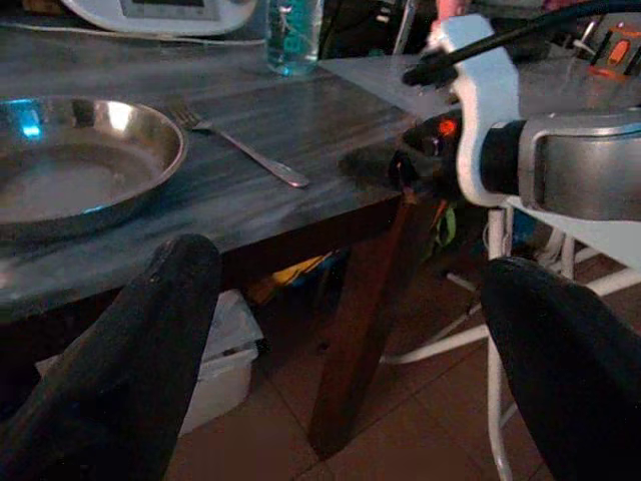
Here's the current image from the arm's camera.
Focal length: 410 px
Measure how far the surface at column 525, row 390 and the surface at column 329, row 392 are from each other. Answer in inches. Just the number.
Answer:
27.0
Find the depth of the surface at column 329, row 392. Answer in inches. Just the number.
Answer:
28.4
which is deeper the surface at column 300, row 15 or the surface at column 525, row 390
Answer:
surface at column 300, row 15
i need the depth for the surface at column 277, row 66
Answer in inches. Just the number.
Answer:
21.3
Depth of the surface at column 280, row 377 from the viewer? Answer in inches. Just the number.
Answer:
37.9
